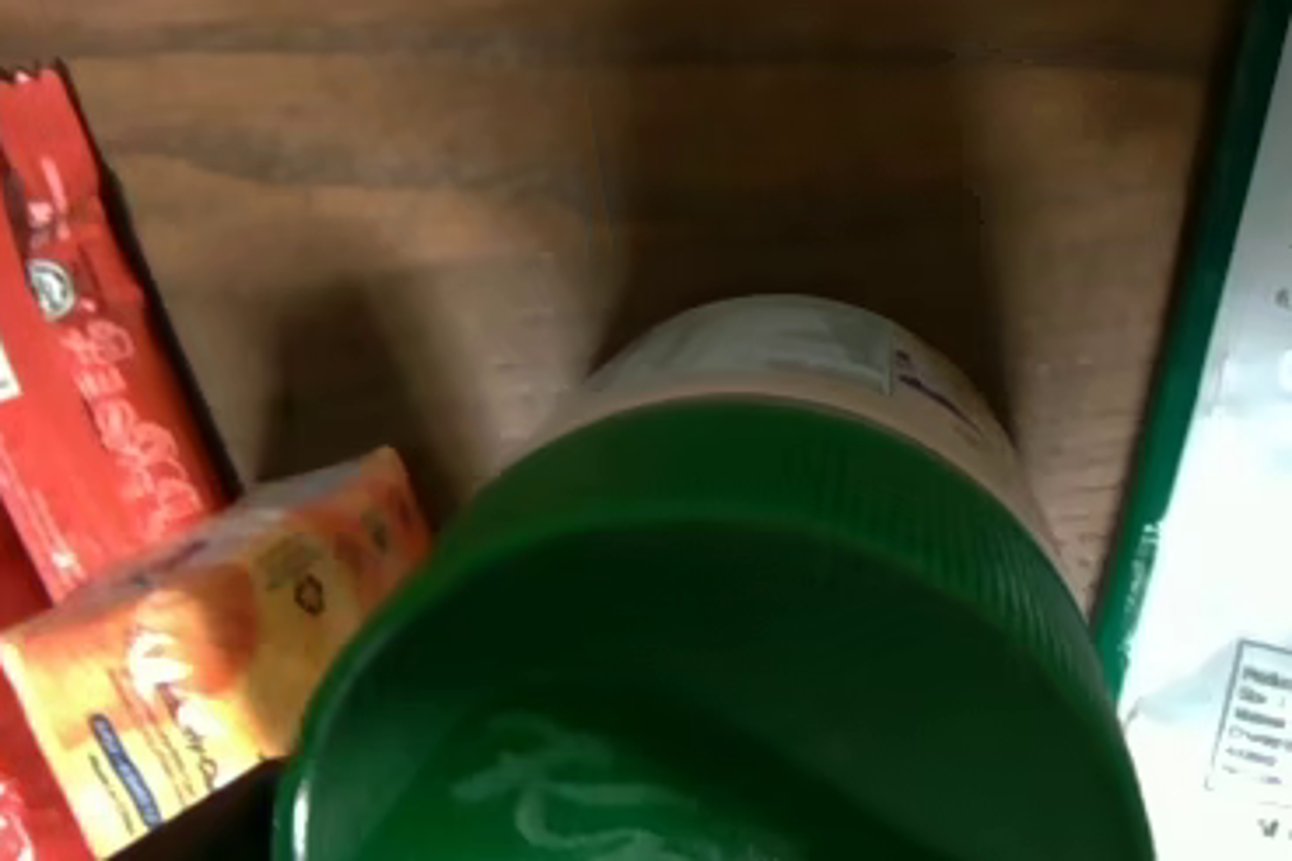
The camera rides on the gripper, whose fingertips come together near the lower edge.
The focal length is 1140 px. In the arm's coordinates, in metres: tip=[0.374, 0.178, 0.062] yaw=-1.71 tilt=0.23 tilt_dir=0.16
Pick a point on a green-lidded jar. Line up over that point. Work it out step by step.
Green-lidded jar: at (723, 750)
Going straight down, the gripper lands at: (795, 846)
Gap right in the picture ≈ -0.004 m
Gap up in the picture ≈ 0.017 m
Picture right, in the arm's axes = (cos(yaw), sin(yaw)) = (cos(-1.71), sin(-1.71)) = (-0.139, -0.990)
Picture up, in the arm's axes = (-sin(yaw), cos(yaw)) = (0.990, -0.139)
Move = gap right × picture right + gap up × picture up = -0.004 × (-0.139, -0.990) + 0.017 × (0.990, -0.139) = (0.017, 0.002) m
Target = tip + move = (0.374, 0.178) + (0.017, 0.002) = (0.391, 0.180) m
Distance to move = √(0.017² + 0.002²) = 0.017 m
Lined up to begin with (within 0.02 m)? 0.017 < 0.02, so yes
